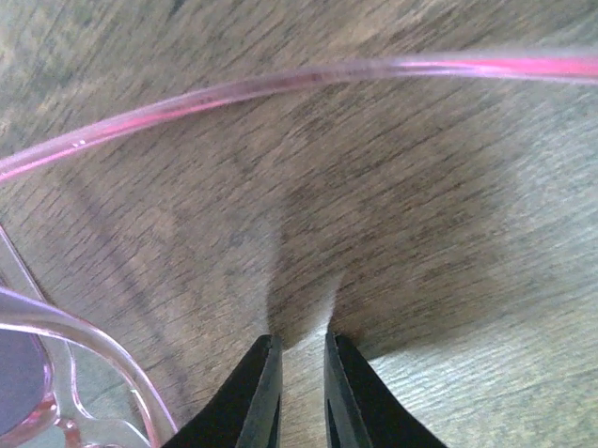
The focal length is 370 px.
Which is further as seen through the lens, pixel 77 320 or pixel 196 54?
pixel 77 320

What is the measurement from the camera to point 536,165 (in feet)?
0.214

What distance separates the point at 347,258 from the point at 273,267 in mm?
18

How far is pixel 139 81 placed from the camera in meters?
0.076

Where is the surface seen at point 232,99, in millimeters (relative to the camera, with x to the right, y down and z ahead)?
(-13, -25, 73)

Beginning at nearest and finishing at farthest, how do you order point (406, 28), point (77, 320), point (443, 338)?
point (406, 28)
point (443, 338)
point (77, 320)

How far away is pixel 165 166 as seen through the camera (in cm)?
8.4

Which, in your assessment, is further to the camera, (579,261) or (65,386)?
(65,386)

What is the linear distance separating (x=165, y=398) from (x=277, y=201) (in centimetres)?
8.8

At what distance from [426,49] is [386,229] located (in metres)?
0.035

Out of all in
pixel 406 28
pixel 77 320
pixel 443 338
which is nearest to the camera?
pixel 406 28

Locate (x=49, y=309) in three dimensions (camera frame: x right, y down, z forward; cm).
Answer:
(-8.1, 2.8, 11.7)

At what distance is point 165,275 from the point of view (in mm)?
99

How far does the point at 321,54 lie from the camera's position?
0.065 metres

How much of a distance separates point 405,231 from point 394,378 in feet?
0.141

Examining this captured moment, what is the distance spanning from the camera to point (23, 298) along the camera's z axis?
0.385 ft

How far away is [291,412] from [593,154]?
0.100m

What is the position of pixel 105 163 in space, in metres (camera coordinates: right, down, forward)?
(-0.046, -0.014, 0.087)

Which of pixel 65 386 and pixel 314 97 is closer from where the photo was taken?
pixel 314 97

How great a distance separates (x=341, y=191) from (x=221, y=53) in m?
0.036

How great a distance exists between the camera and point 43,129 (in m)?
0.087

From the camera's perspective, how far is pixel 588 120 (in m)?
0.060

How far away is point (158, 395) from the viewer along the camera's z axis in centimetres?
12.4
